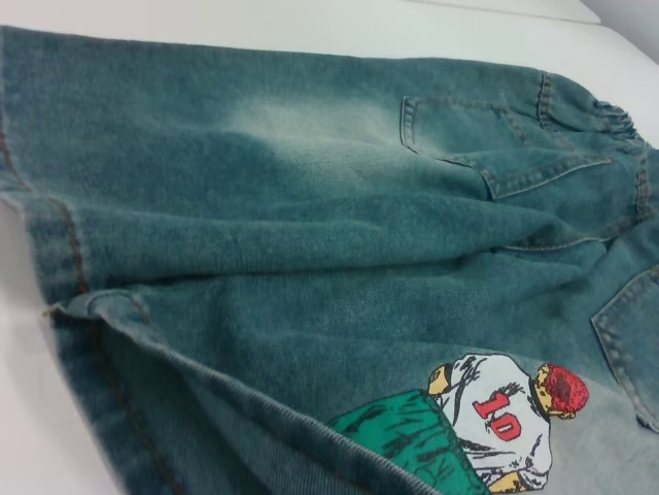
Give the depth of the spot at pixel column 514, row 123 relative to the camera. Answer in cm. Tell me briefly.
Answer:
Looks like 48.3 centimeters.
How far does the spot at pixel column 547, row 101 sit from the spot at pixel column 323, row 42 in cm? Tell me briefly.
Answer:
Around 19.1 centimeters, point to point.
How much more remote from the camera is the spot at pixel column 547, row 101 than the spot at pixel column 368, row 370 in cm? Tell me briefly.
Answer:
26.7 centimeters.
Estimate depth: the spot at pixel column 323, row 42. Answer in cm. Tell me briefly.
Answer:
45.7 centimeters or so.
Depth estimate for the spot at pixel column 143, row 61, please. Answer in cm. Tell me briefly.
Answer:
Depth: 33.6 centimeters.
